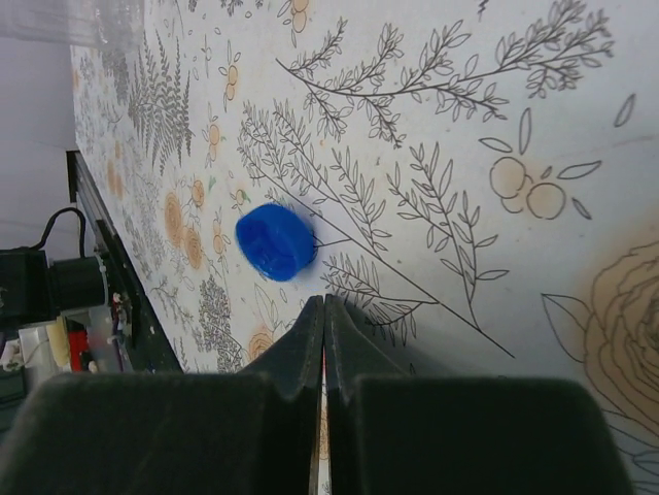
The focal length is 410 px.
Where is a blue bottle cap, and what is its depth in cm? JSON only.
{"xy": [275, 241], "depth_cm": 15.7}
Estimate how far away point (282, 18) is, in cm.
15.7
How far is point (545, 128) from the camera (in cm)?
8.7
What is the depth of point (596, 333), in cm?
8.4
